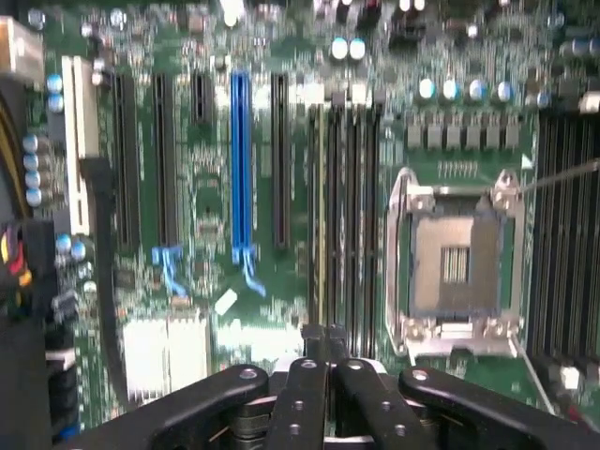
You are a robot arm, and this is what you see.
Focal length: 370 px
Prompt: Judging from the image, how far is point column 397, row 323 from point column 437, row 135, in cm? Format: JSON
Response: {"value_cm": 10.4}

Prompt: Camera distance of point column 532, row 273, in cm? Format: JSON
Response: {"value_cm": 20.5}

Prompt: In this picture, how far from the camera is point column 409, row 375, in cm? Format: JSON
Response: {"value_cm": 10.2}

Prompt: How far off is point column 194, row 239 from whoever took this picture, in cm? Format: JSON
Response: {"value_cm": 20.2}

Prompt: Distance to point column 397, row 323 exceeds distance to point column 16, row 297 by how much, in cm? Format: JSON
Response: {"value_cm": 3.5}

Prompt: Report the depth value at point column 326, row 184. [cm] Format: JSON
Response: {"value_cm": 19.8}

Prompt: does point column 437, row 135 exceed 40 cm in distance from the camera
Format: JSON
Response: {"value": false}

